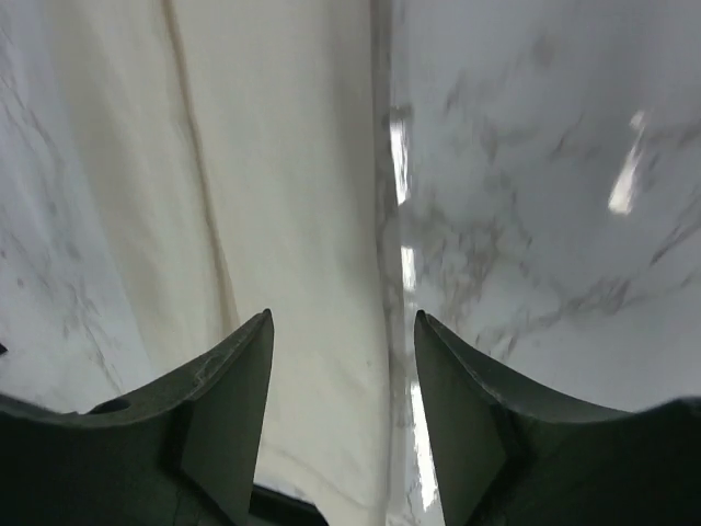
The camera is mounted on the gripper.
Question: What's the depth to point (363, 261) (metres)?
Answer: 0.180

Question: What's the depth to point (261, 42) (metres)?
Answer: 0.163

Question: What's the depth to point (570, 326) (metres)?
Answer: 0.152

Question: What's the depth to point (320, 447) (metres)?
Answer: 0.243

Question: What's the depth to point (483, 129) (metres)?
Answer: 0.140

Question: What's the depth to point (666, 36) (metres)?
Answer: 0.111

